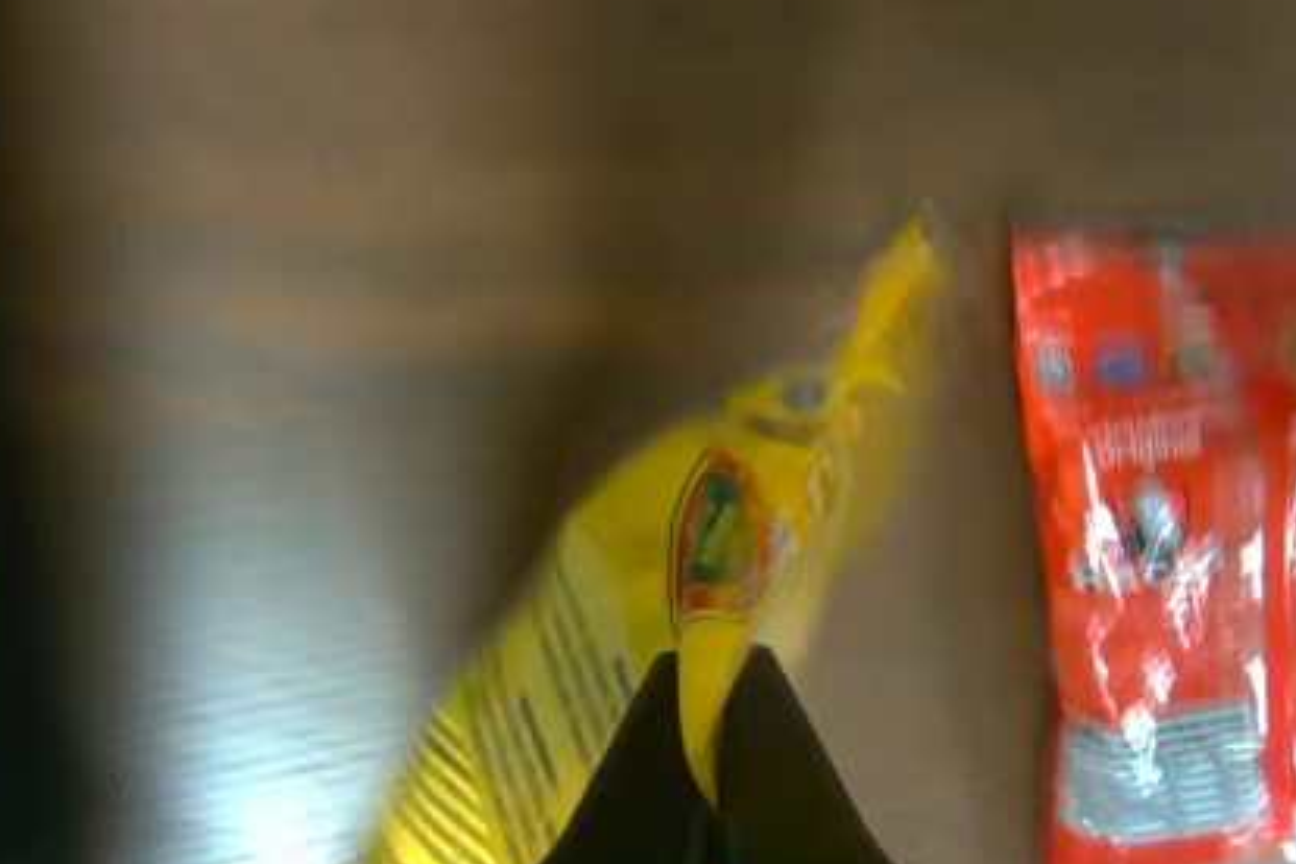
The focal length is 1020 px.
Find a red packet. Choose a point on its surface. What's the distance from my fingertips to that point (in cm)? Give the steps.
Where the fingertips would meet: pixel (695, 728), depth ≈ 9.5 cm
Red packet: pixel (1219, 358), depth ≈ 23.7 cm
Ahead = object depth - fingertip depth = 23.7 - 9.5 = 14.2 cm
Right of the fingertips ≈ 12.3 cm
Down from the fingertips ≈ -3.4 cm
Straight-line distance = √(ahead² + right² + down²) = √(14.2² + 12.3² + (-3.4)²) = 19.1 cm
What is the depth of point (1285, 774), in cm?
24.3
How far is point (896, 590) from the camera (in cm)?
24.5
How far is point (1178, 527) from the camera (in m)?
0.23
